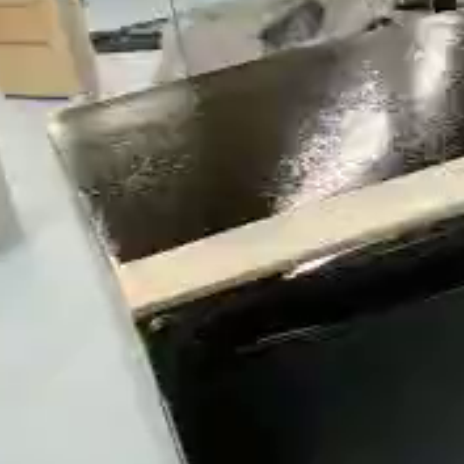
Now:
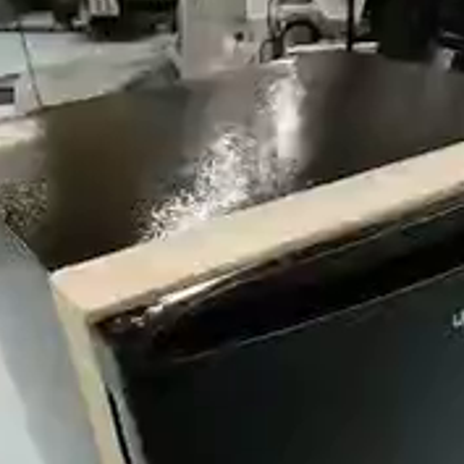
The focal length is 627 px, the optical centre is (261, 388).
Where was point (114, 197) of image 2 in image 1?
[192, 187]
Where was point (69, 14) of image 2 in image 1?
out of view
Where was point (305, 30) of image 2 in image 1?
out of view
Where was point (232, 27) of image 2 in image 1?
out of view
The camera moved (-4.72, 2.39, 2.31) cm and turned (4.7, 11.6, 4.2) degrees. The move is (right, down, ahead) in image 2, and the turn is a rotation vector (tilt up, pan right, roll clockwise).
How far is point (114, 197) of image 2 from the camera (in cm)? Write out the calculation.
Same point in image 1: (192, 187)
Lens distortion: small
Corrected for the turn = (192, 187) rotated by (-4.7, -11.6, -4.2) degrees = (49, 245)
Parallax in x = 49 − 114 = -65 px
Pixels from centre = 49 − 261 = -212 px
Depth = (focal length × move right − pixels from centre × move ahead) / parallax = (627 × (-4.72) − (-212) × 2.31) / (-65) = (-2959.44 − (-489.72)) / (-65) = -2469.72 / (-65) = 38.0 cm
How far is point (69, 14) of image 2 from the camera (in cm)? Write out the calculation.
Same point in image 1: out of view, so can't triangulate
Estimated depth ≈ 634.6 cm
